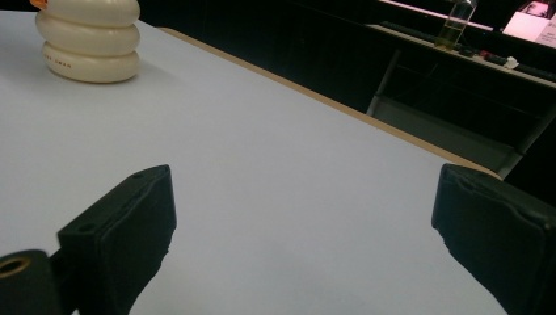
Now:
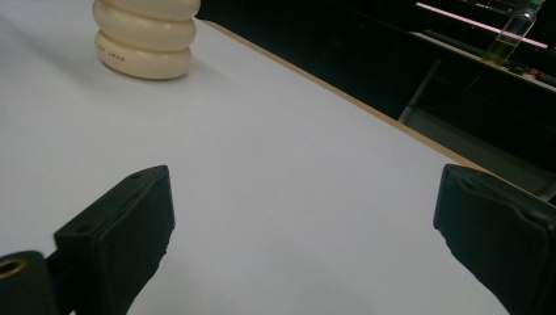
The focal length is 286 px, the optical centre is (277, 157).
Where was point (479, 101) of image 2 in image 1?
[440, 85]
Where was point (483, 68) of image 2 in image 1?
[435, 53]
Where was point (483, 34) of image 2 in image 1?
[434, 22]
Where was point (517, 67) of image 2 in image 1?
[466, 50]
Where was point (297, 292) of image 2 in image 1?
[223, 243]
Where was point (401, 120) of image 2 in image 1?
[371, 110]
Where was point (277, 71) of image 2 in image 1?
[229, 69]
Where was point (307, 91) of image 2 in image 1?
[257, 84]
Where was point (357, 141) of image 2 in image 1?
[300, 124]
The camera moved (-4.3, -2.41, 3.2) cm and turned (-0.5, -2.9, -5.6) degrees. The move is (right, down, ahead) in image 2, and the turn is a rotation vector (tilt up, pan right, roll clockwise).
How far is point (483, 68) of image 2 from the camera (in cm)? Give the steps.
In image 1: (435, 53)
Lens distortion: small
Corrected for the turn = (435, 53) rotated by (0.5, 2.9, 5.6) degrees = (465, 64)
Disparity in x = 465 - 483 = -18 px
Pixels from centre = 465 - 277 = 188 px
Depth = (focal length * move right - pixels from centre * move ahead) / disparity = (286 * (-4.3) - 188 * 3.2) / (-18) = (-1229.8 - 601.6) / (-18) = -1831.4 / (-18) = 101.7 cm
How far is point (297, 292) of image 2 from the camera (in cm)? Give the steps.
In image 1: (223, 243)
Lens distortion: small
Corrected for the turn = (223, 243) rotated by (0.5, 2.9, 5.6) degrees = (230, 235)
Disparity in x = 230 - 297 = -67 px
Pixels from centre = 230 - 277 = -47 px
Depth = (focal length * move right - pixels from centre * move ahead) / disparity = (286 * (-4.3) - (-47) * 3.2) / (-67) = (-1229.8 - (-150.4)) / (-67) = -1079.4 / (-67) = 16.1 cm
